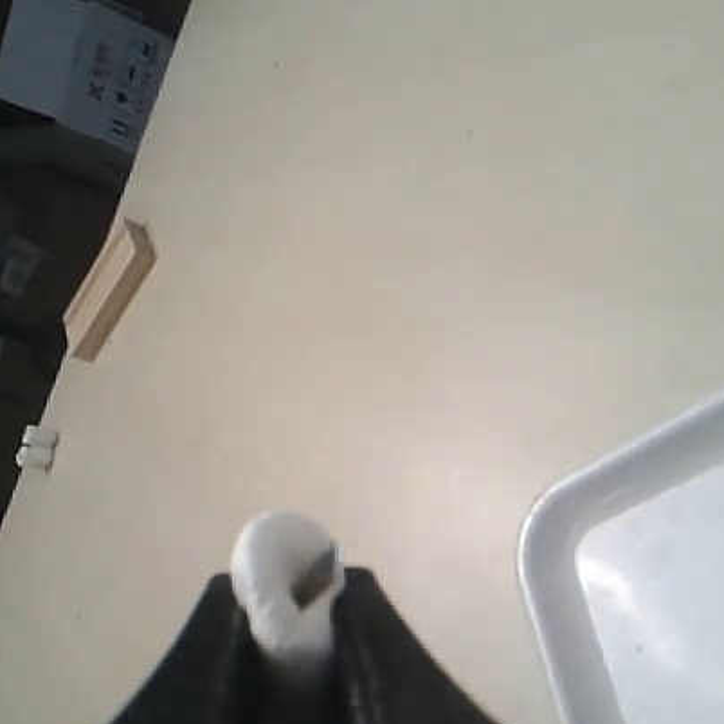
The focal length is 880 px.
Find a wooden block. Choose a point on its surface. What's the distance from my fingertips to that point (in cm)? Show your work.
Where the fingertips would meet: at (295, 643), depth ~ 12.0 cm
Wooden block: at (125, 262), depth ~ 70.1 cm
Ahead = object depth - fingertip depth = 70.1 - 12.0 = 58.1 cm
Right of the fingertips ~ -12.7 cm
Down from the fingertips ~ -13.8 cm
Distance = sqrt(ahead**2 + right**2 + down**2) = sqrt(58.1**2 + (-12.7)**2 + (-13.8)**2) = 61.1 cm
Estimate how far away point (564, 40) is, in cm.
39.7
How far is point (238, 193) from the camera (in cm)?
61.1
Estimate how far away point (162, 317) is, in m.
0.655
